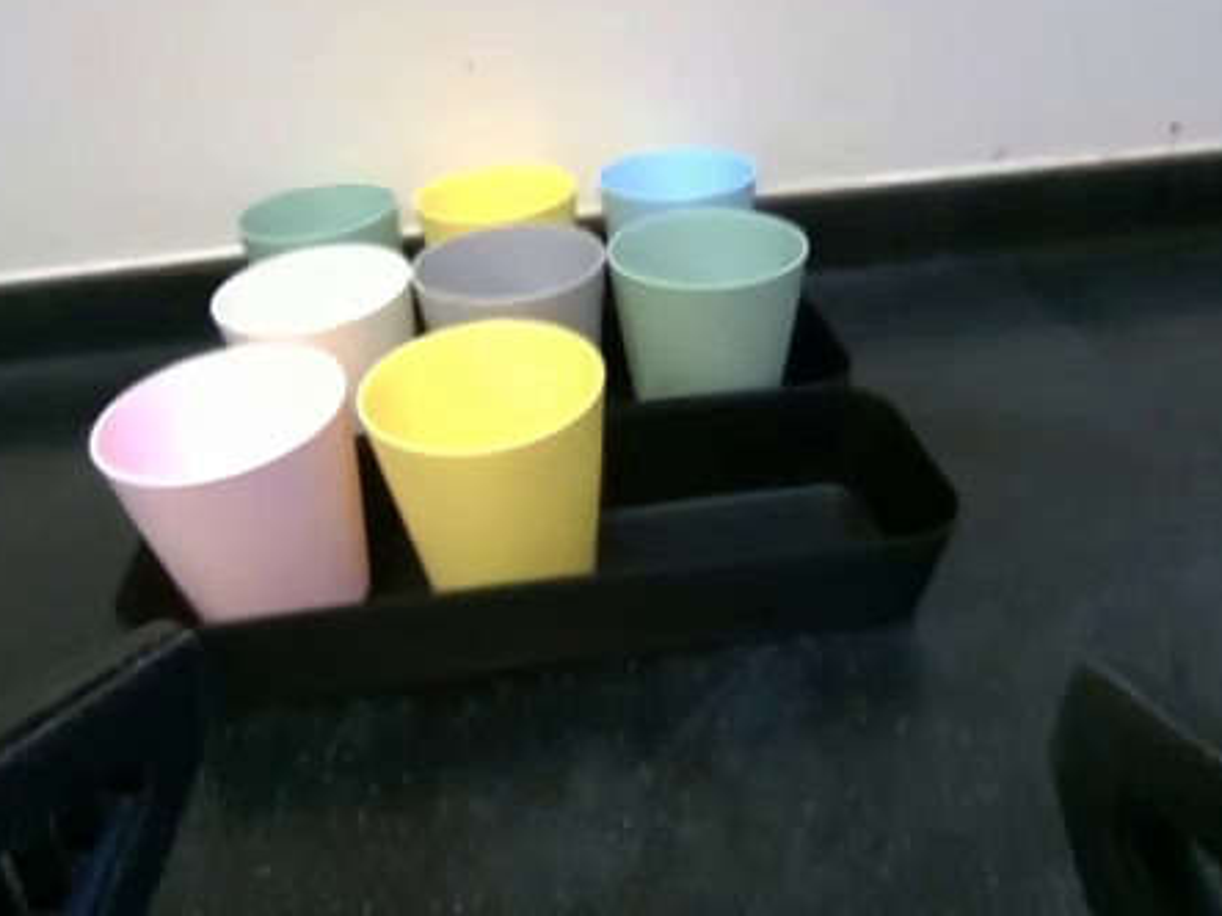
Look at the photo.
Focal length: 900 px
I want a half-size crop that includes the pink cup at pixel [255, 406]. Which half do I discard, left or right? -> right
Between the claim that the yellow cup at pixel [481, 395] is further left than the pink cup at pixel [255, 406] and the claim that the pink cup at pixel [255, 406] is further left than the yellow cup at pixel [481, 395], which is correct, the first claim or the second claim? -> the second claim
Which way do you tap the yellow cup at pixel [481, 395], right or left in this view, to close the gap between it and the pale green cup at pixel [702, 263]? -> right
